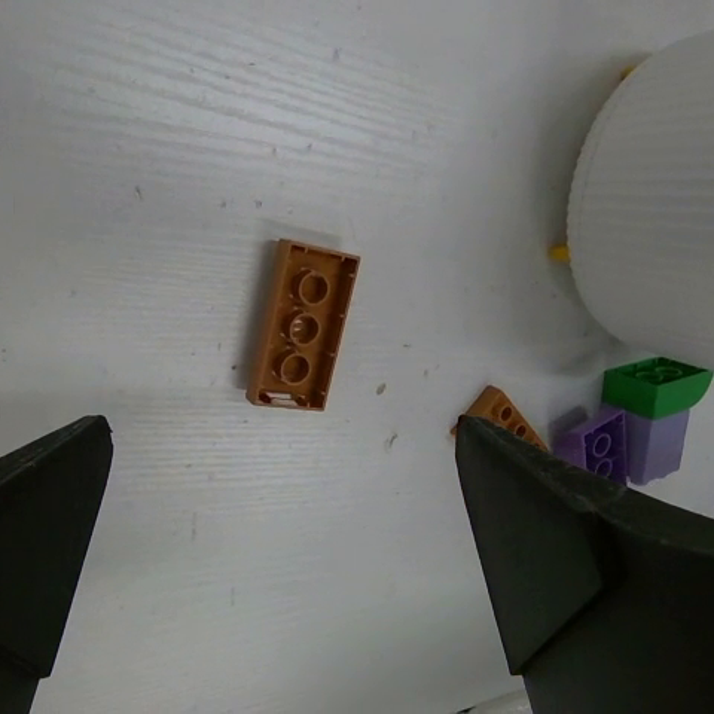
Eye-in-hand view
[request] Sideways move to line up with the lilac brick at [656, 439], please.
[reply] 0.197 metres right
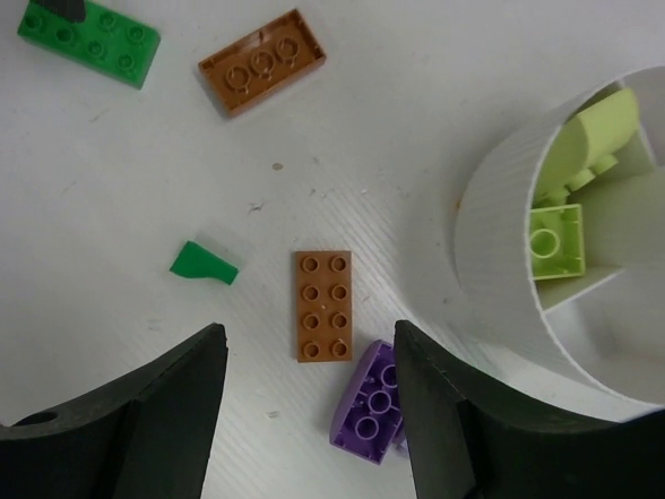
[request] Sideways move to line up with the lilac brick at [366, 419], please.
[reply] 0.028 metres right
